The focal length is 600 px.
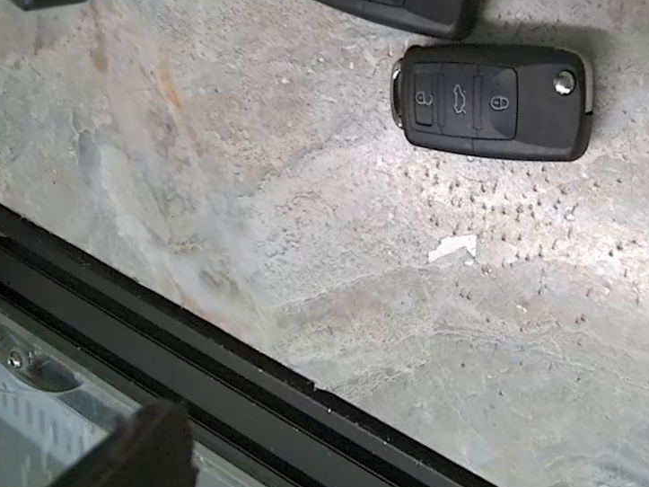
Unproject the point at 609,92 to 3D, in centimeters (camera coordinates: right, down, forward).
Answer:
(8.7, -4.3, 17.0)

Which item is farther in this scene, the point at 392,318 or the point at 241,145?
the point at 241,145

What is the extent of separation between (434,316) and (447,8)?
0.341ft

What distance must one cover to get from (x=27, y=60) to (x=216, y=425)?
182 millimetres

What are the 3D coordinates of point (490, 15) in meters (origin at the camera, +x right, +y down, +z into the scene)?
(0.054, -0.069, 0.186)

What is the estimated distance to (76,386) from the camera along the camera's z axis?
371 mm

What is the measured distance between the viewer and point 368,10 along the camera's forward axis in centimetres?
19.8

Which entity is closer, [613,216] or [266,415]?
[613,216]

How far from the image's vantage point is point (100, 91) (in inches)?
11.78

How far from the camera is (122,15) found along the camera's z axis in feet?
0.923

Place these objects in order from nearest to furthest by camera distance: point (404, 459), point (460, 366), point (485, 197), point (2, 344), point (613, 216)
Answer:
point (613, 216) → point (485, 197) → point (460, 366) → point (404, 459) → point (2, 344)

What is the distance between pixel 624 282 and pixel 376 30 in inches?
4.63

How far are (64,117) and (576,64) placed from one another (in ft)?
0.799

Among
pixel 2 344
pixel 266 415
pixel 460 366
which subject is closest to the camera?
pixel 460 366

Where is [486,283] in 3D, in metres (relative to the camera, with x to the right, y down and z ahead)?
(0.058, 0.013, 0.211)

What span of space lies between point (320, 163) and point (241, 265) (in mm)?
59

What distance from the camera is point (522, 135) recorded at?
177 mm

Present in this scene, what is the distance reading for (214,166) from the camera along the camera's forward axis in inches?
10.66

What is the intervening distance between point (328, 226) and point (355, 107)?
0.046 metres

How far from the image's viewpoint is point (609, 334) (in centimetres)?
18.8

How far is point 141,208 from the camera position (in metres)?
0.302

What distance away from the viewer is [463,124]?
18.7cm

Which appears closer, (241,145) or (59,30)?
(241,145)
